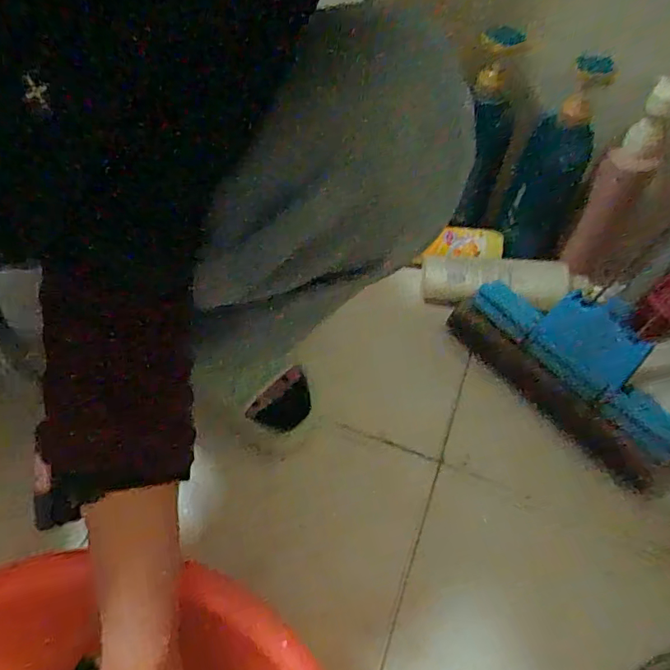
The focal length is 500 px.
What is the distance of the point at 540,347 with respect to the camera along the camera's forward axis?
0.563 meters

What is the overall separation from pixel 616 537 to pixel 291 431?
363 millimetres

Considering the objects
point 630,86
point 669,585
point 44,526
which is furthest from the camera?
point 630,86

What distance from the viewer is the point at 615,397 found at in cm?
52.0

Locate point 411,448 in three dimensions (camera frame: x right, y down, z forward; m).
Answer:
(0.084, 0.126, 0.549)

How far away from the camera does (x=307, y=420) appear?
536 mm

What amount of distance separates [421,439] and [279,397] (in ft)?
0.546

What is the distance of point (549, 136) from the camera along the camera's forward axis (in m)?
0.631

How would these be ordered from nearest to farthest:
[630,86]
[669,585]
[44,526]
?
[44,526] → [669,585] → [630,86]

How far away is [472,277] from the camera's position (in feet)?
2.098

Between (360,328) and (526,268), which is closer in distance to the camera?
(360,328)

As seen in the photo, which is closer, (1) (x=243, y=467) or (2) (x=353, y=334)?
(1) (x=243, y=467)

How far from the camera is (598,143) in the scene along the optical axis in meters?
0.600

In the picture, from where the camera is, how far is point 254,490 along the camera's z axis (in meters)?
0.503

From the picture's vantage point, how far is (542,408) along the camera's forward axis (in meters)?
0.550

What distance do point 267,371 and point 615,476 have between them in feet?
1.235

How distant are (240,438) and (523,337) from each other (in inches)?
13.26

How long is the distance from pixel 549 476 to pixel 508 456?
4.6cm

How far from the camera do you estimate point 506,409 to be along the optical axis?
56.7 centimetres

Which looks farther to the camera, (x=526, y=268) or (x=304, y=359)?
(x=526, y=268)

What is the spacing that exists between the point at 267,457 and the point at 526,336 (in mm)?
321

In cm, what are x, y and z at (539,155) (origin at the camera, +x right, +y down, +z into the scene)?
(26.5, -23.3, 64.4)

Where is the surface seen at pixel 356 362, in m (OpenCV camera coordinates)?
(0.025, 0.032, 0.574)
